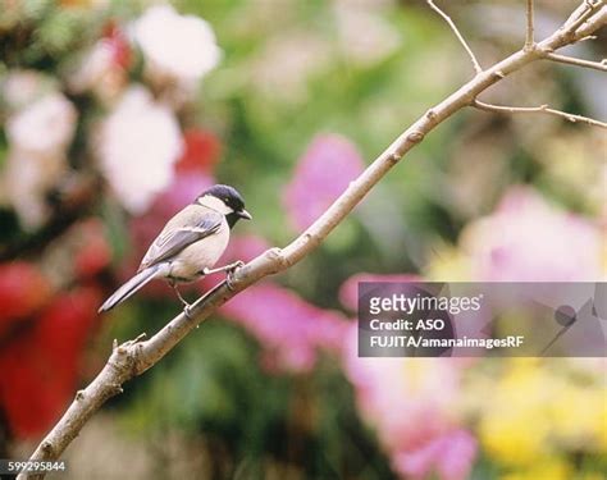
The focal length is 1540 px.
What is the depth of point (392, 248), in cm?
175.6
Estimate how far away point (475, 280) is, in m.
1.488
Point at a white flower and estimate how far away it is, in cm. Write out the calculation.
Pixel: (138, 149)
Endpoints: (135, 213), (142, 87)
Apparent size = √((142 − 135)² + (213 − 87)²) = 126 px
Actual size ≈ 12.4 cm
Distance = focal length × actual size / apparent size = 1540 × 12.4 / 126 = 151.6 cm
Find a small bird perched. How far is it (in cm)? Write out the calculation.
Pixel: (188, 243)
Endpoints: (99, 311), (241, 197)
Apparent size = √((241 − 99)² + (311 − 197)²) = 182 px
Actual size ≈ 12.6 cm
Distance = focal length × actual size / apparent size = 1540 × 12.6 / 182 = 106.6 cm
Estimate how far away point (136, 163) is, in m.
1.509
